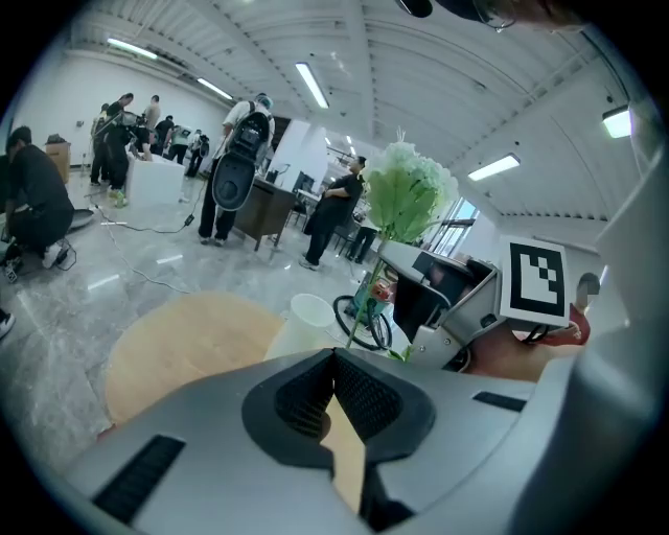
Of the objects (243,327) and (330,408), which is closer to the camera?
(330,408)

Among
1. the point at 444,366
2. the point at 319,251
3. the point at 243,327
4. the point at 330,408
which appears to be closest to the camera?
the point at 444,366

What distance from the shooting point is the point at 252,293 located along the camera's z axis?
1.18 m

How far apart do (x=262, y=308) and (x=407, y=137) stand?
4036 mm

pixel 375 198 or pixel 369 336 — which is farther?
pixel 369 336

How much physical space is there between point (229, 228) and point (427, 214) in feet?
6.09

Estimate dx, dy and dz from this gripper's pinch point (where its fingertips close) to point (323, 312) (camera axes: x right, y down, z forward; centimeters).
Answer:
(-2.6, 2.3, 16.1)

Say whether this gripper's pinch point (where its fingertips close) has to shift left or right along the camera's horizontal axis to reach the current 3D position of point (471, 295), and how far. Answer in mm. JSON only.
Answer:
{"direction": "right", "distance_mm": 97}

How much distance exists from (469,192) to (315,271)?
13.485 ft

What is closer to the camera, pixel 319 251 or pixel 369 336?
pixel 369 336

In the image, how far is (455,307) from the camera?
0.343ft

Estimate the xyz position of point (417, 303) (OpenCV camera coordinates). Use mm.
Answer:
(92, 38, 161)

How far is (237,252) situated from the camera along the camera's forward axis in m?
1.55

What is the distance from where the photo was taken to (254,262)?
5.073ft

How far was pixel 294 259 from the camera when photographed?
6.781ft

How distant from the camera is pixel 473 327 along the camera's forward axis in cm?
9.1

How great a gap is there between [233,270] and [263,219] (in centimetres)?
64.4

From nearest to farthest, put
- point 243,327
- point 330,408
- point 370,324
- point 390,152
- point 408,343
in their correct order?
point 390,152 < point 330,408 < point 243,327 < point 370,324 < point 408,343

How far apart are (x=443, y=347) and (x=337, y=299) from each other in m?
1.59

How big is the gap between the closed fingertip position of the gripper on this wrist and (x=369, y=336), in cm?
143.6

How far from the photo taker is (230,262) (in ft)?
4.41

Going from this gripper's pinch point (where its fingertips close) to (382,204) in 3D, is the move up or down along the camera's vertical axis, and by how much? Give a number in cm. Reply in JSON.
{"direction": "up", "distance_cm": 13.6}

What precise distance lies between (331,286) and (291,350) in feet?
5.45

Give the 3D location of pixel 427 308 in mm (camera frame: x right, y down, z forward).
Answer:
(96, 41, 148)

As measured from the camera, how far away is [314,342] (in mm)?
252

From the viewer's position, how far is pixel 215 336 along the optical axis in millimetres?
339

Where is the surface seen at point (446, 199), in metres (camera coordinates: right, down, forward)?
(0.152, -0.095, 0.177)
